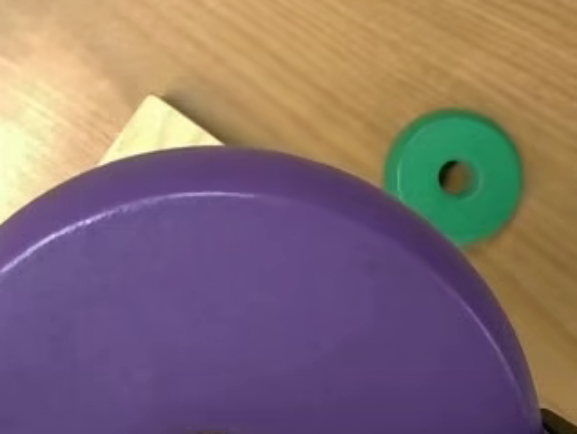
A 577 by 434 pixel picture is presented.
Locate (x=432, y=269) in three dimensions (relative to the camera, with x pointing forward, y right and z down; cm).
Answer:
(7.5, 1.5, 0.5)

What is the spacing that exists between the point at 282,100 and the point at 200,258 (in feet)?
0.821

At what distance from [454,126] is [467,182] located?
2.7cm

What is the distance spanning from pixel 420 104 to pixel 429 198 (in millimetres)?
46

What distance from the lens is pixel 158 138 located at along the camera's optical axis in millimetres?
294

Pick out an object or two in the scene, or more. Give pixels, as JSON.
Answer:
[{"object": "purple ring", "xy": [225, 282]}]

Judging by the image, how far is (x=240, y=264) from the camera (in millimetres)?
72

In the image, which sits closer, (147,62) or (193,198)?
(193,198)

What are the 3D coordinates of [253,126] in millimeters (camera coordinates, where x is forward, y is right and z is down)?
(316, -16, -41)

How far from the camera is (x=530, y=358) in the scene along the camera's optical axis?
1.083 feet

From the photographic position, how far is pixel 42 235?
0.232 ft

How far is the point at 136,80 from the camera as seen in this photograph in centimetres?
31.1

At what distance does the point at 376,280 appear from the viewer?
7.4 centimetres

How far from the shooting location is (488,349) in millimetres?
77

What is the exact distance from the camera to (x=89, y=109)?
1.020 feet

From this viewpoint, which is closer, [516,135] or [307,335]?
[307,335]
